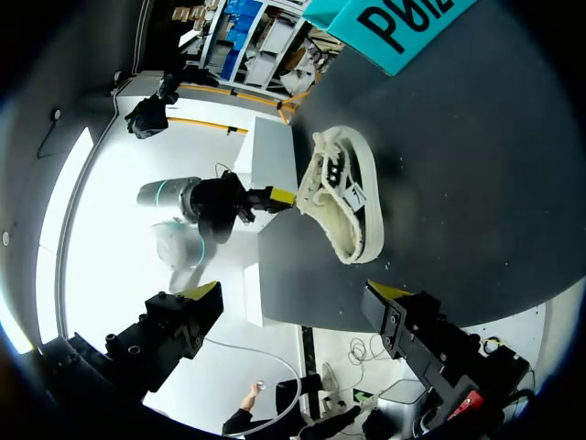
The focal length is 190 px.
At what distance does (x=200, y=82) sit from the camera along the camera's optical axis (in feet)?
5.08

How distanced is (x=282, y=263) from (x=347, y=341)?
3.633ft

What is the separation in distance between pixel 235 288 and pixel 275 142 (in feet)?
4.33

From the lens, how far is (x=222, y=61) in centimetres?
179.1

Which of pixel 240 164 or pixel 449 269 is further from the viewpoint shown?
pixel 240 164

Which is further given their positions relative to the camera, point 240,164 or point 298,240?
point 240,164

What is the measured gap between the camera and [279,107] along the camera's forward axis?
197.4 centimetres

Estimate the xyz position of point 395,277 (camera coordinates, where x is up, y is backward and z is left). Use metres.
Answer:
(-0.087, -0.245, -0.146)

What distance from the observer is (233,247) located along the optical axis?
5.249 feet

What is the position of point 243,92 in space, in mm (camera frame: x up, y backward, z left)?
(1611, -2050, 665)

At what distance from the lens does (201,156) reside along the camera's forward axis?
1.68 meters

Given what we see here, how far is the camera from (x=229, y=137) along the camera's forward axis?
1.86 m

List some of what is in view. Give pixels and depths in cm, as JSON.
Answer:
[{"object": "shoe", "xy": [345, 203], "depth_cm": 26.7}]

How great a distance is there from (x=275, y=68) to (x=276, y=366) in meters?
3.12

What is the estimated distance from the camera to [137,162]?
4.479 ft

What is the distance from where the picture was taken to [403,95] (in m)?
0.24

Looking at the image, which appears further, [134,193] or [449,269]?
[134,193]

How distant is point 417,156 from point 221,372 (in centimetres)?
188.9
